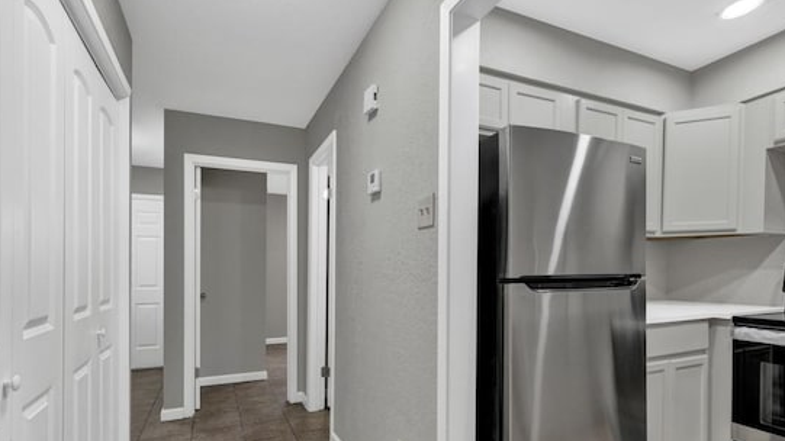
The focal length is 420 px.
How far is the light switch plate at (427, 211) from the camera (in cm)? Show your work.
Opposite edges: (427, 195), (426, 229)
Physical size ≈ 13.0 cm
Size in the image = √((427 − 426)² + (229 − 195)²) = 34 px
Depth = focal length × physical size / size in the image = 420 × 13.0 / 34 = 160.6 cm
